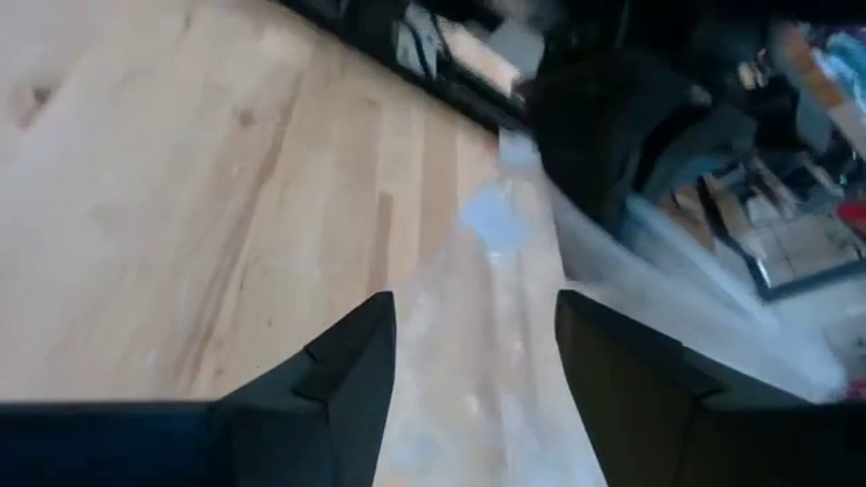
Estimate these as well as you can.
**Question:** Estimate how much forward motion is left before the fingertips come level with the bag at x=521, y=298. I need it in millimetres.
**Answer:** 298

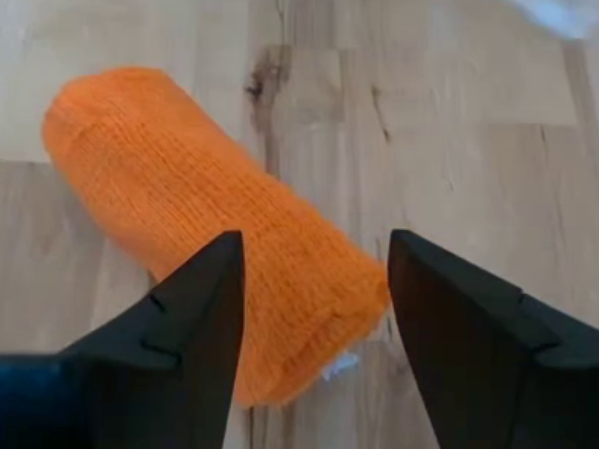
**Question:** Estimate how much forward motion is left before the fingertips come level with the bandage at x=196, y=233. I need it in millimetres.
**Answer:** 19

